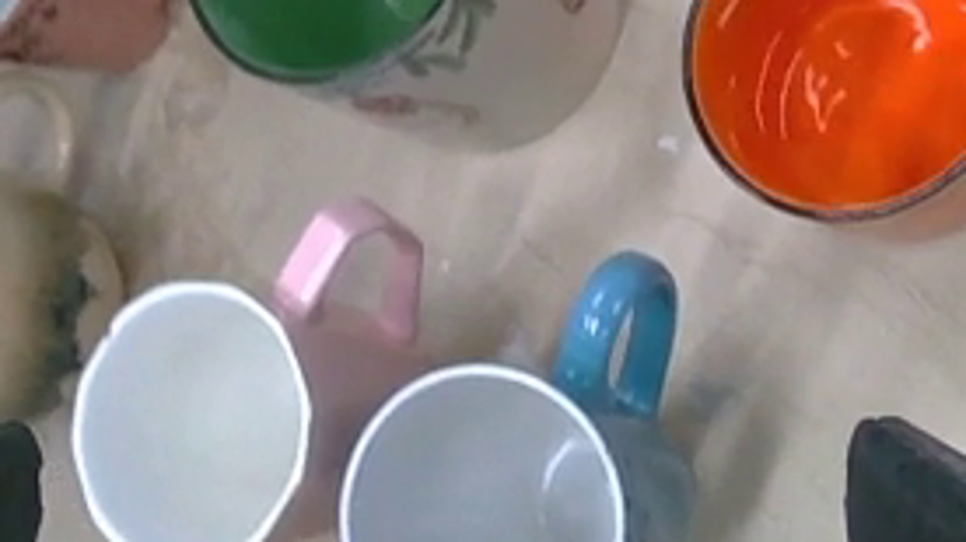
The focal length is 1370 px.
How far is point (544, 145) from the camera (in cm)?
47.4
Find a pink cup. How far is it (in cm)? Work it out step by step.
Pixel: (229, 400)
Endpoints: (81, 483), (413, 327)
Size in pixels = sqrt((413 - 81)^2 + (483 - 327)^2) = 367 px
Real size: about 11.4 cm
Distance = focal length * real size / size in pixels = 1370 * 11.4 / 367 = 42.6 cm
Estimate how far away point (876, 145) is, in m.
0.42
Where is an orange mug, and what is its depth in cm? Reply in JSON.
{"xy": [859, 22], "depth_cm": 42.0}
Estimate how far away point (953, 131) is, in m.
0.41
